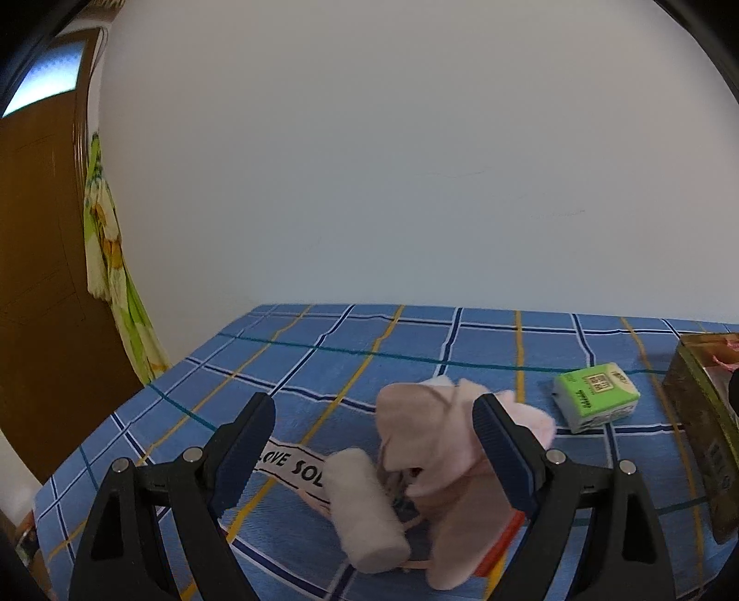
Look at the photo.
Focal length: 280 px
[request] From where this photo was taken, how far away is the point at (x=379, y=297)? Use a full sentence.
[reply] The distance between the camera and the point at (x=379, y=297) comes out to 419 millimetres.
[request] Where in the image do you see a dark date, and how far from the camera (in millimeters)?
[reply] There isn't a dark date in this view.
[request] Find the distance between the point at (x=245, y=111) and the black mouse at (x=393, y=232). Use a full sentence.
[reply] I can't answer that: there isn't a black mouse in the photo.
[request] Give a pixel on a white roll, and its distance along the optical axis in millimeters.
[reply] (x=364, y=507), 126 millimetres
